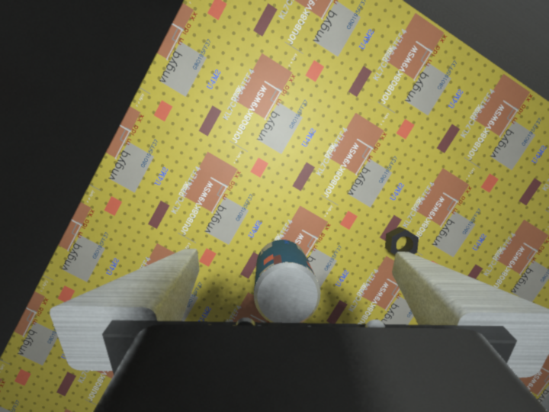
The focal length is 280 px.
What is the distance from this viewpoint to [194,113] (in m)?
0.385

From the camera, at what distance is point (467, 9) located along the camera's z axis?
18.67 inches

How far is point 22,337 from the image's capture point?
0.417 m

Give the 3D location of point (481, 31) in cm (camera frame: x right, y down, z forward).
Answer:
(36.7, -30.9, 49.9)

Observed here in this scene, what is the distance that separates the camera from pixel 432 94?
0.393 metres

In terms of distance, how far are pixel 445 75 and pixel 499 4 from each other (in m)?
0.179

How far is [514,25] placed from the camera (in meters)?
0.456

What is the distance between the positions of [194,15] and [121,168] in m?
0.227

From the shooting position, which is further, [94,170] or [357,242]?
[94,170]

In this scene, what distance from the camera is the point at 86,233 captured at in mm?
401

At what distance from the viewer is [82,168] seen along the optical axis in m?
0.751

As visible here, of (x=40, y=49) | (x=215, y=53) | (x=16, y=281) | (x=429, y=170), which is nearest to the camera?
(x=215, y=53)

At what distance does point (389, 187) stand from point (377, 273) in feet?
0.427

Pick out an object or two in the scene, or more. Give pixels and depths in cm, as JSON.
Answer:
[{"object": "can", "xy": [285, 284], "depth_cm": 30.6}, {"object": "nut", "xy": [409, 243], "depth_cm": 41.0}]

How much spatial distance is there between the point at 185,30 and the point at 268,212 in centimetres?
26.6

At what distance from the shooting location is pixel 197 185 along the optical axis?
39.8 cm

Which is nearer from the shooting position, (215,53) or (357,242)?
(215,53)

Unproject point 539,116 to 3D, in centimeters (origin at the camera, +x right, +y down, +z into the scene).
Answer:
(37.8, -12.8, 40.2)
